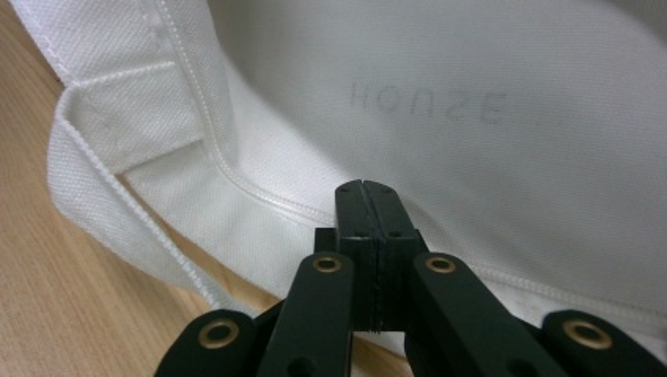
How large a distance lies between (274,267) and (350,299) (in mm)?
39

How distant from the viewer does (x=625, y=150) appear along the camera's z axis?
0.314 ft

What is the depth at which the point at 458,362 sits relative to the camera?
0.052m

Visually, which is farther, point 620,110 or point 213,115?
point 213,115

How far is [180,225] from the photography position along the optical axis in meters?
0.099

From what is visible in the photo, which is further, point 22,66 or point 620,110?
point 22,66

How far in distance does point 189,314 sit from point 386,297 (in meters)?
0.053

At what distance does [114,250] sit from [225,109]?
0.061 metres

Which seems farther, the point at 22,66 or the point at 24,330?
the point at 22,66

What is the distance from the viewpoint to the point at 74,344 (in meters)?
0.096

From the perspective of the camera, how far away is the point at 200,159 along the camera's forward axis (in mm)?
123

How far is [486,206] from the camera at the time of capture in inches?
3.66

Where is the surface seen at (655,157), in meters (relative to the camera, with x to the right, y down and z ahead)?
(0.088, -0.008, 0.093)

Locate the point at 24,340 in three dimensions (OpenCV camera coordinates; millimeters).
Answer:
(-88, 43, 97)

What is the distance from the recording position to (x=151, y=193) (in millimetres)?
104

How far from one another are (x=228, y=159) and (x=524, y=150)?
9.9cm

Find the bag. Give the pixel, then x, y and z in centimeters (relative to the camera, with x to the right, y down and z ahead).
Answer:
(441, 101), at (3.7, -2.9, 11.6)

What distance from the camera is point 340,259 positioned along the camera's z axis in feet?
0.236
